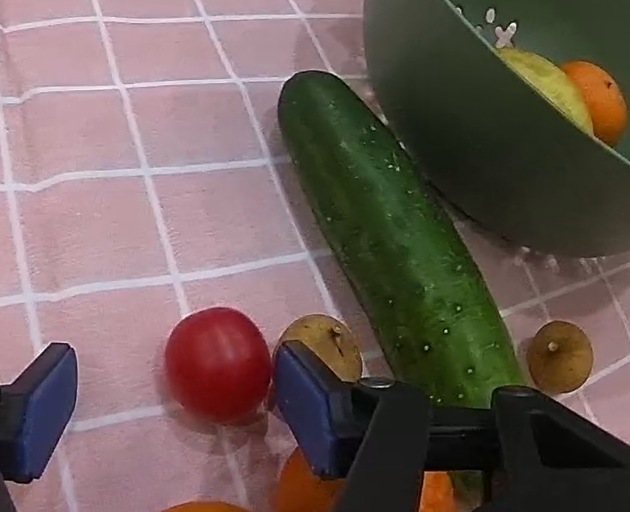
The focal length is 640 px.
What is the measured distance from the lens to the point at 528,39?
1.098ft

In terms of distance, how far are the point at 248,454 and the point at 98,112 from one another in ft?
0.417

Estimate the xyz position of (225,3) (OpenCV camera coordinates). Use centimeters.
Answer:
(-3.7, -11.2, 26.8)

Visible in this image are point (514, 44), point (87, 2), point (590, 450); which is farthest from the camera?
point (514, 44)

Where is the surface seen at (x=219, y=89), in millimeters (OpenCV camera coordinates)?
(-36, -64, 240)

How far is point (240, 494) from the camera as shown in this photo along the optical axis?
0.170 metres

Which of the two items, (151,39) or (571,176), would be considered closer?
(571,176)

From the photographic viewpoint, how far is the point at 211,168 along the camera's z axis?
0.720 feet

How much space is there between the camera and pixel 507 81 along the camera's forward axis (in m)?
0.178

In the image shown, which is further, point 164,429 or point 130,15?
point 130,15

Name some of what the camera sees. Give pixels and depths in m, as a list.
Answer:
- red tomato (217, 363): 0.164 m

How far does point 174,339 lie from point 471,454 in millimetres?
92

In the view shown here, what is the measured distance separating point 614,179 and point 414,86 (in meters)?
0.077

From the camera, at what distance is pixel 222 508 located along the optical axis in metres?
0.144

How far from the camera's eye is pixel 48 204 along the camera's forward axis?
0.616 ft

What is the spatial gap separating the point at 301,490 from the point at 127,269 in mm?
86

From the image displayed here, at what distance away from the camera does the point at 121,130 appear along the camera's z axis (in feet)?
0.698

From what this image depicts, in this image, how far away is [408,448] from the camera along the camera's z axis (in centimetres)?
8.7
